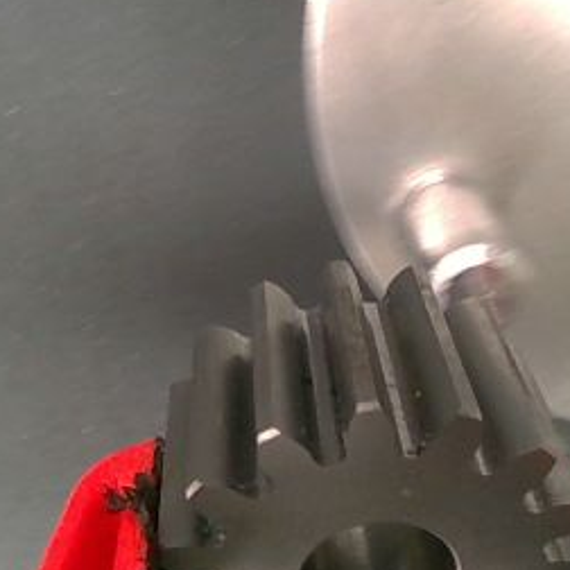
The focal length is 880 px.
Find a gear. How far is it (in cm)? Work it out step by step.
Position in the image: (376, 496)
Edge pixels: (163, 558), (550, 424)
Size in pixels = √((550 - 163)² + (558 - 424)²) = 410 px
True size ≈ 3.6 cm
Depth = focal length · true size / size in pixels = 880 · 3.6 / 410 = 7.7 cm
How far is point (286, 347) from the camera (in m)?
0.08
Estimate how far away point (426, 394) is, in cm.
7.8
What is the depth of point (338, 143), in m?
0.13
